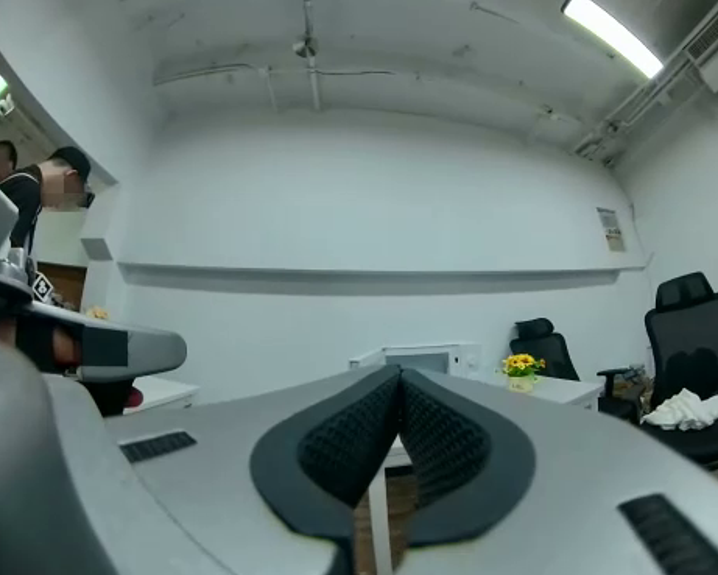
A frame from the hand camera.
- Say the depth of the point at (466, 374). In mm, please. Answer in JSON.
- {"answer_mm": 918}
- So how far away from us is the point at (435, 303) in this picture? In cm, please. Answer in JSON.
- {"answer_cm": 169.8}
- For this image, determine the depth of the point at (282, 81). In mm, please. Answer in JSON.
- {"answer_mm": 1624}
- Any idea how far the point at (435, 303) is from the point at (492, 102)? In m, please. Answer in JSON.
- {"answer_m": 2.005}
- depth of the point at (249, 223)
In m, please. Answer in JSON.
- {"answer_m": 1.676}
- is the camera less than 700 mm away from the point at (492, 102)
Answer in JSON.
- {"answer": false}
